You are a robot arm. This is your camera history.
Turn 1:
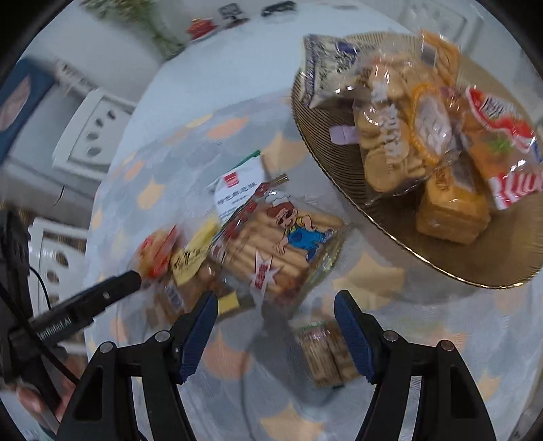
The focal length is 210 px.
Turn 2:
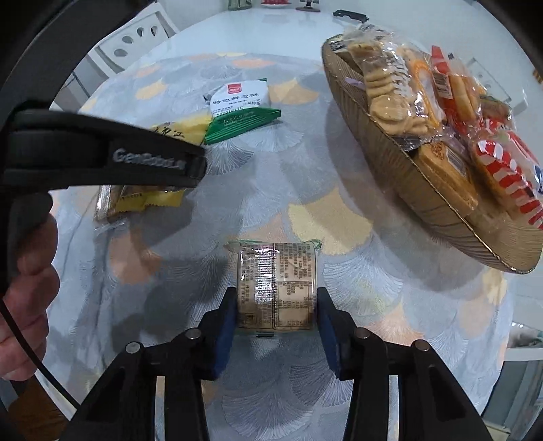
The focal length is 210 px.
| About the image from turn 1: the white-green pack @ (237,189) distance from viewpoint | 0.180 meters. |
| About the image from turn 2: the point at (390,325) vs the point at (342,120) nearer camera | The point at (390,325). |
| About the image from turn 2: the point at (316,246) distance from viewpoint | 0.120 meters. |
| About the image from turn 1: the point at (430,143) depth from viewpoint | 0.081 meters. |
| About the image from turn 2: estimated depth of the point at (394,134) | 0.089 meters. |
